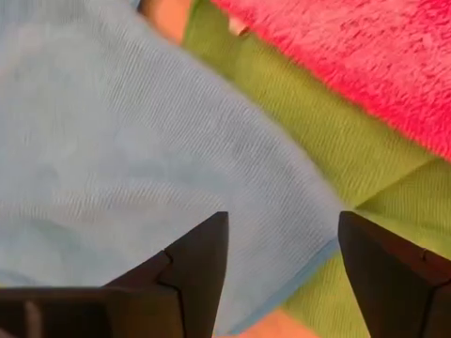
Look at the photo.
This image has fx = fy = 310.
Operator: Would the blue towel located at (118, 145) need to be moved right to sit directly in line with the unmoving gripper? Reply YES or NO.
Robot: YES
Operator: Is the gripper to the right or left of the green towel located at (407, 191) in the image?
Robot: left
